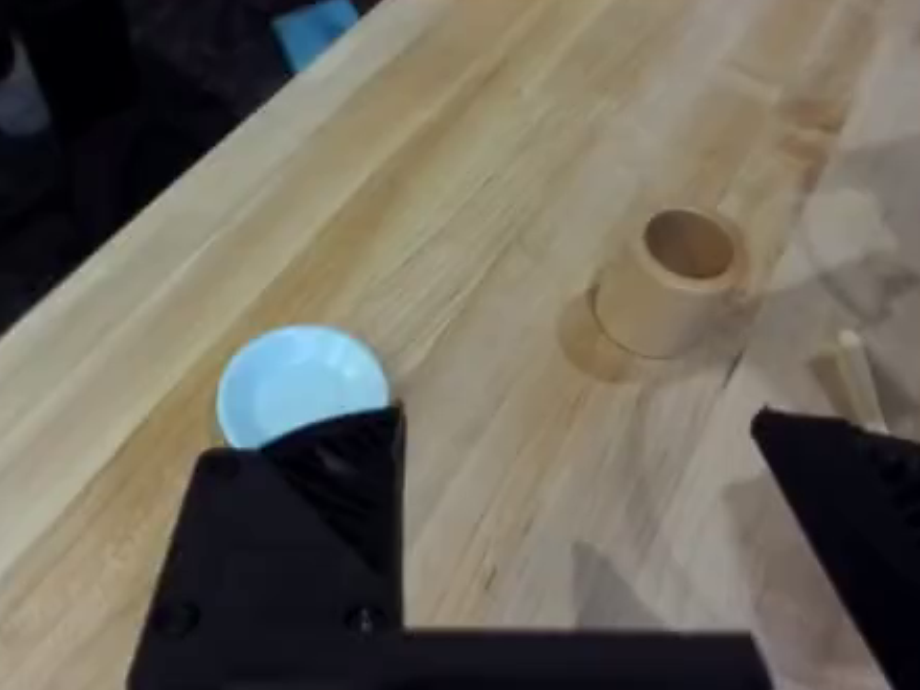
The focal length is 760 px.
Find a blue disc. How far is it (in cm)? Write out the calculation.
Position in the image: (300, 381)
Opposite edges: (216, 403), (373, 354)
Apparent size = √((373 - 216)² + (403 - 354)²) = 164 px
True size ≈ 7.8 cm
Distance = focal length × true size / apparent size = 760 × 7.8 / 164 = 36.1 cm
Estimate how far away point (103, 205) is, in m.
1.110
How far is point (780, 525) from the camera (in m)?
0.355
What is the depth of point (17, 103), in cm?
125.3
